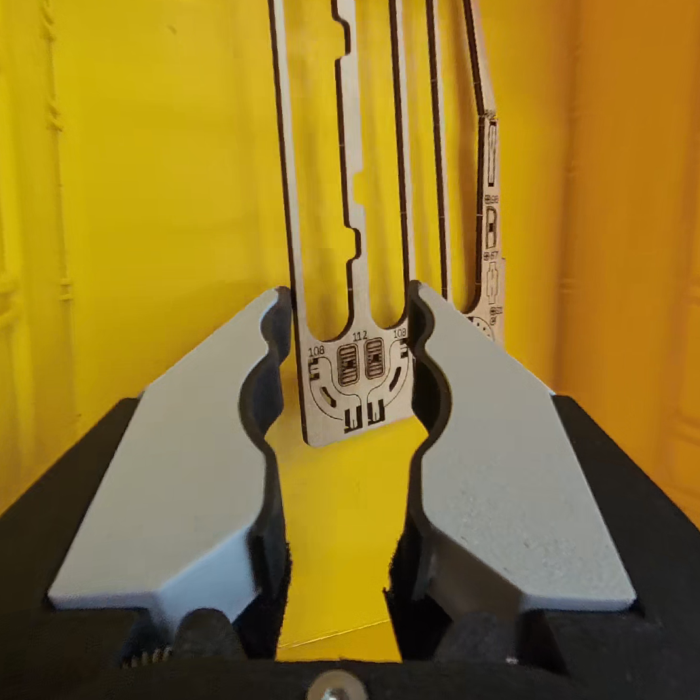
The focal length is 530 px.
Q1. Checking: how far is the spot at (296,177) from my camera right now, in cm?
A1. 17.1

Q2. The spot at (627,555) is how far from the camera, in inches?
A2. 2.7

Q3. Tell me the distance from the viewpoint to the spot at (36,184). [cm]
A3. 13.3

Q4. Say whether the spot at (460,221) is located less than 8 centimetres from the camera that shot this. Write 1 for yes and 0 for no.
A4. 0

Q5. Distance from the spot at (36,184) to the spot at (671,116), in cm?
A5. 19.4

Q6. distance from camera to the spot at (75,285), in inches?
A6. 5.9

